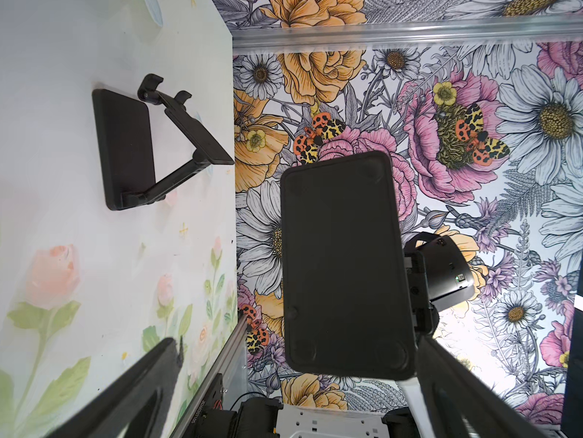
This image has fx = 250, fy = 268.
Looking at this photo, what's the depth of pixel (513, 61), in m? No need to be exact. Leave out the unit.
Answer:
0.61
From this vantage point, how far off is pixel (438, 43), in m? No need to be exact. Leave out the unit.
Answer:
0.62
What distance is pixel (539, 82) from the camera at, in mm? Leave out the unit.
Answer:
608
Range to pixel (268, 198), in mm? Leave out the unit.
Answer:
714
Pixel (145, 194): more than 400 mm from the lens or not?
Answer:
no
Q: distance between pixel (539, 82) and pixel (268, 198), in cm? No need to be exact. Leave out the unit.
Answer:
77
